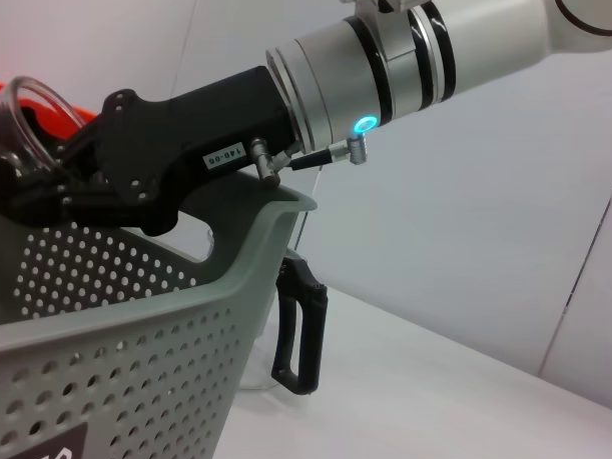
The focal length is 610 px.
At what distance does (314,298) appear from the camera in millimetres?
471

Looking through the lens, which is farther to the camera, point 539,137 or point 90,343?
point 539,137

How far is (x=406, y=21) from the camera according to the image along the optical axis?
295mm

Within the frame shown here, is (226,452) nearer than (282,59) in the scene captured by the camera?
No

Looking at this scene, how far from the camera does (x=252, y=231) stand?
26.6 cm

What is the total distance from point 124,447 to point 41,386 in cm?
6.4

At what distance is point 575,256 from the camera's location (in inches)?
30.81

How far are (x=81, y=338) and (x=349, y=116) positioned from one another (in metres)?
0.179

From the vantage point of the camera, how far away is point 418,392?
61.4cm

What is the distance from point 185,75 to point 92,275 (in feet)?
1.776

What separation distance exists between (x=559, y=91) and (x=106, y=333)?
72.3 centimetres

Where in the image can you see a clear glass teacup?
(18,102)

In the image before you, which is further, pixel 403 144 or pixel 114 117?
pixel 403 144

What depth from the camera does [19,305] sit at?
413 millimetres

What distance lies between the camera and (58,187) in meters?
0.326

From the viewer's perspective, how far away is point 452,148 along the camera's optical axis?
2.717 feet

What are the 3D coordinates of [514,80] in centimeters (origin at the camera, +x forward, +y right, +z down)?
(79.4, 26.7, -19.2)

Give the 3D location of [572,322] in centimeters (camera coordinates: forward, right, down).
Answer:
(79.1, 34.0, 11.9)
